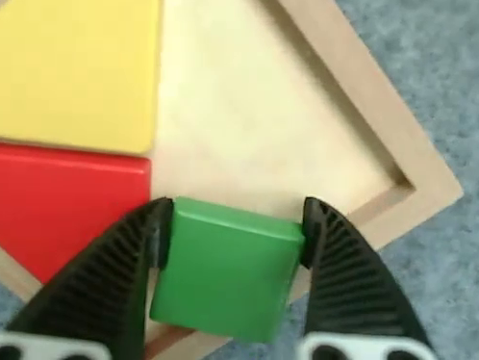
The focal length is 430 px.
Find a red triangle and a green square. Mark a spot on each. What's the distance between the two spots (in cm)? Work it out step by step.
Red triangle: at (42, 201), depth ≈ 11.7 cm
Green square: at (224, 283), depth ≈ 11.0 cm
Gap across the image ≈ 5.2 cm
Depth gap = 11.7 − 11.0 = 0.7 cm
Distance = √(gap across the image² + depth gap²) = √(5.2² + 0.7²) = 5.2 cm
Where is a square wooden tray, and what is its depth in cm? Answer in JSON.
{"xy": [280, 109], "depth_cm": 11.5}
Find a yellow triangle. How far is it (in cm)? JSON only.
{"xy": [58, 70], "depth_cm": 10.4}
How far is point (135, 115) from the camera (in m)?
0.108
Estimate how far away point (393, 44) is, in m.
0.112
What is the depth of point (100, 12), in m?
0.099
